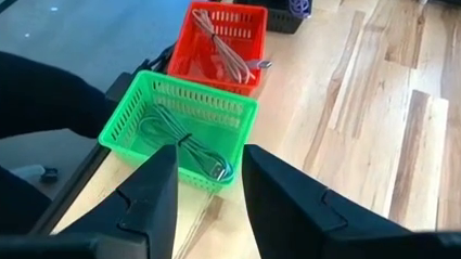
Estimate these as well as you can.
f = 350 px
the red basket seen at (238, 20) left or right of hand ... right
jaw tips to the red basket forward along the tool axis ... 17.0 inches
